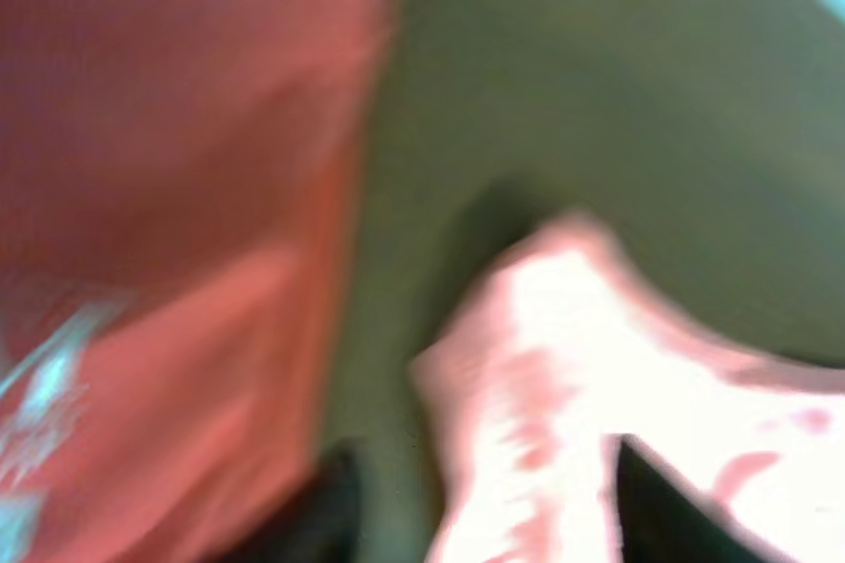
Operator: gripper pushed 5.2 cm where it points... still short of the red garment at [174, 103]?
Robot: yes
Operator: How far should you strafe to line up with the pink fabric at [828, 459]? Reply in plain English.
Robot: Roughly 18.9 cm right.
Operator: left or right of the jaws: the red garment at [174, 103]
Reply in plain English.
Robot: My answer: left.
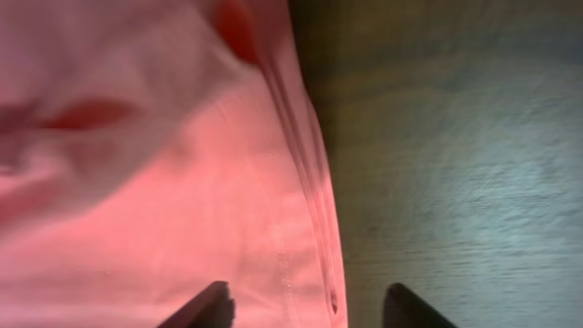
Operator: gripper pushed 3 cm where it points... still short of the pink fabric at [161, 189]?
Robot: yes
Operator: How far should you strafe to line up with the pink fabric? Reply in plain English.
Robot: Roughly 6.1 cm left.
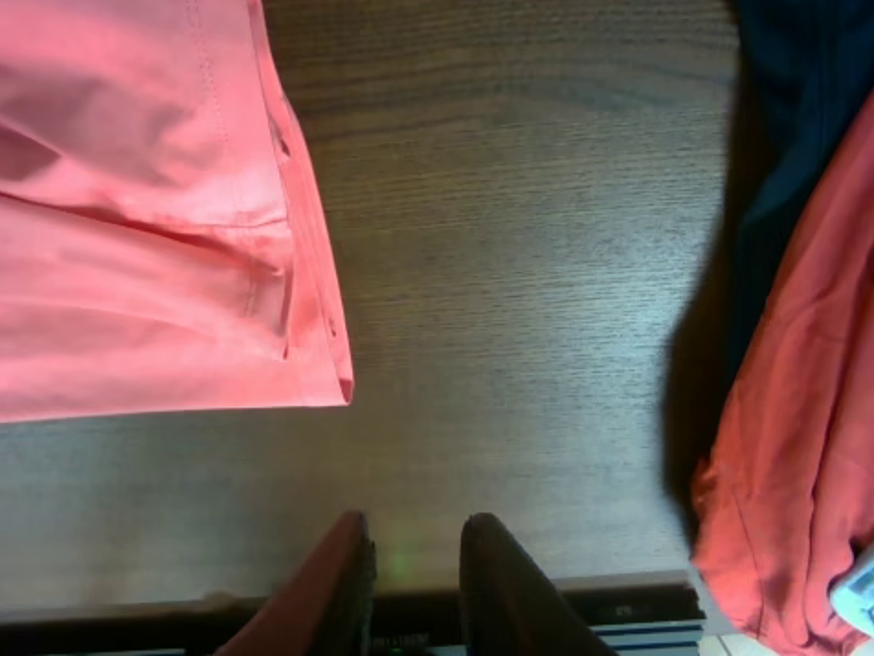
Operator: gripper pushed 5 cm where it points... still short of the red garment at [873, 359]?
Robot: yes
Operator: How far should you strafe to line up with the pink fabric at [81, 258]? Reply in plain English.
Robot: Roughly 14.1 cm left.
